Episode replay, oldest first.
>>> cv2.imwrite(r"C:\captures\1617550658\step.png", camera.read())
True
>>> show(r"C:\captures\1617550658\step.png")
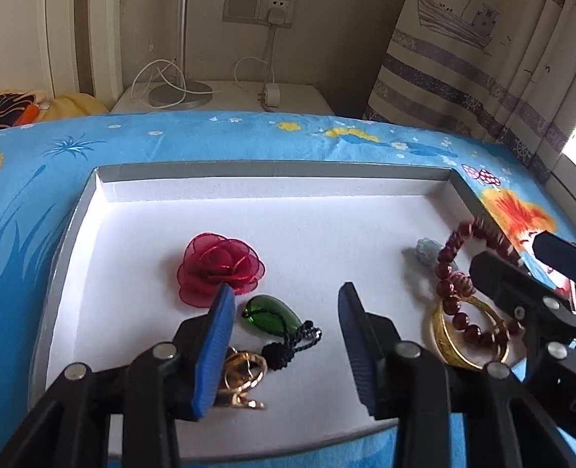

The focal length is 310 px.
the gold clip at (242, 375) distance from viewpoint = 5 inches
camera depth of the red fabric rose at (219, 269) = 6 inches
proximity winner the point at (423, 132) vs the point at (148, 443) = the point at (148, 443)
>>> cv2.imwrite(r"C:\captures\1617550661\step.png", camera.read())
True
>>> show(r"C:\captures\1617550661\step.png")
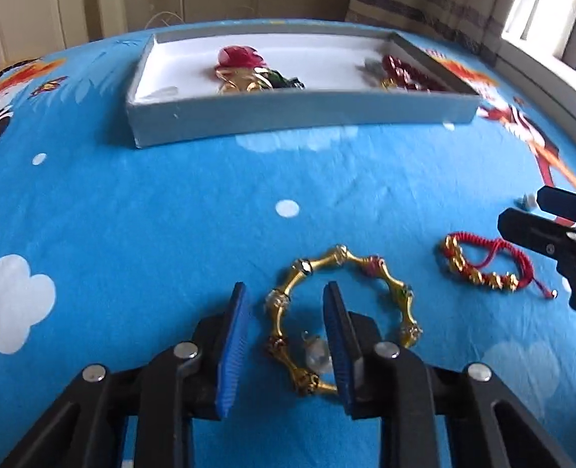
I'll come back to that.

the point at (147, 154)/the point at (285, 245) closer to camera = the point at (285, 245)
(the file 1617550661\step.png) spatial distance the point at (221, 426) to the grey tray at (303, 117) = 7 inches
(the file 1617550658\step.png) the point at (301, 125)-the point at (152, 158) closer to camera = the point at (152, 158)
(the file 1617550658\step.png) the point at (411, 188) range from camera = 10 inches
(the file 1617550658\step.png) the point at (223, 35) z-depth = 26 inches
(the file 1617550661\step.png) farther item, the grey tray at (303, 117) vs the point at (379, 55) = the point at (379, 55)
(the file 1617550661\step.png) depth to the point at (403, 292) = 5 inches
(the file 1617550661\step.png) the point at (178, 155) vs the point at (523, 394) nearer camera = the point at (523, 394)
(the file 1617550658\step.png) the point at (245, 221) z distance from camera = 8 inches
